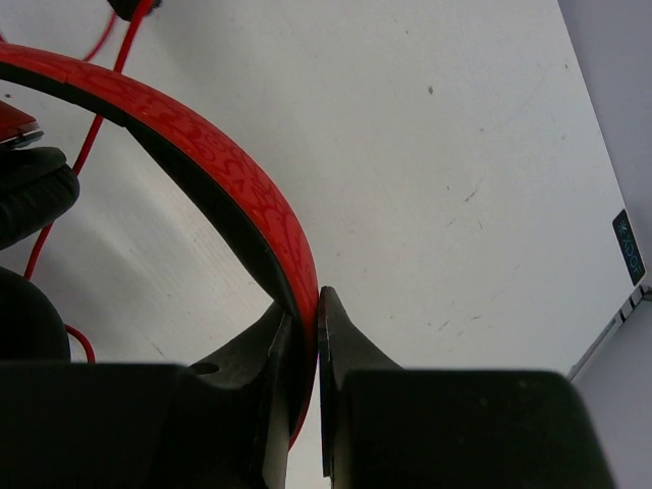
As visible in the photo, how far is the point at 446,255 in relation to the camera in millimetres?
397

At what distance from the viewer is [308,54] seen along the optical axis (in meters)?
0.316

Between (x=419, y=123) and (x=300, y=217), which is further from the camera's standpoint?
(x=419, y=123)

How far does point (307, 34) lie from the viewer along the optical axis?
1.032 feet

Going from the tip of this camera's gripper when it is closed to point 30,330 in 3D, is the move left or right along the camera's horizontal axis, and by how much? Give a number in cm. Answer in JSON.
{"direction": "left", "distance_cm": 11.6}

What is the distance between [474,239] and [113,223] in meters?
0.329

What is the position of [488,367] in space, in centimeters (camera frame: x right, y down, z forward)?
(17.8, 12.8, 43.6)

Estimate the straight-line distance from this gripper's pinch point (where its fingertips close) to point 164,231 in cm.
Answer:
17.2

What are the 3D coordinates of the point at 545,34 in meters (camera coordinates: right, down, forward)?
(0.241, -0.238, 0.434)

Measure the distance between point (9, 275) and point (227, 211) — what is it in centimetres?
13.5

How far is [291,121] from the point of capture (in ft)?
1.033

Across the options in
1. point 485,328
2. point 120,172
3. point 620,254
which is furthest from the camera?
point 620,254

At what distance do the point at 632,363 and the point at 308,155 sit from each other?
1.689 feet

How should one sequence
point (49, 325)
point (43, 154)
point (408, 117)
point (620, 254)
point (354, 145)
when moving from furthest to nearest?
1. point (620, 254)
2. point (408, 117)
3. point (354, 145)
4. point (49, 325)
5. point (43, 154)

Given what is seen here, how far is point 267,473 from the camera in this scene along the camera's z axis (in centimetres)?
7.6

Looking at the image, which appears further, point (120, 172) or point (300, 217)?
point (300, 217)

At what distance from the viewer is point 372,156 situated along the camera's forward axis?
350 millimetres

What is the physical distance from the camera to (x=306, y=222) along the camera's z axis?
32.7cm

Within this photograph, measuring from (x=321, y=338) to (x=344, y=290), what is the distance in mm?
245

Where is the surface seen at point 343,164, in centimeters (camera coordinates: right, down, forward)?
(1.5, -7.3, 33.8)

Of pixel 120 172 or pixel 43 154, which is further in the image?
pixel 120 172

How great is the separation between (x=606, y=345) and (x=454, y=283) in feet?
1.056

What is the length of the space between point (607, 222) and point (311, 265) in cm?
54.5

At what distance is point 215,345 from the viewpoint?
0.993 ft

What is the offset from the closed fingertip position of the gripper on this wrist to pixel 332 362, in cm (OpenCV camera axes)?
(0.8, 0.8, -6.3)

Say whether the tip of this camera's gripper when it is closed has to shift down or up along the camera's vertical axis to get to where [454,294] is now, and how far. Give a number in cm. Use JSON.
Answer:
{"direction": "down", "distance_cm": 2.9}

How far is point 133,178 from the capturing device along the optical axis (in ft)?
0.883
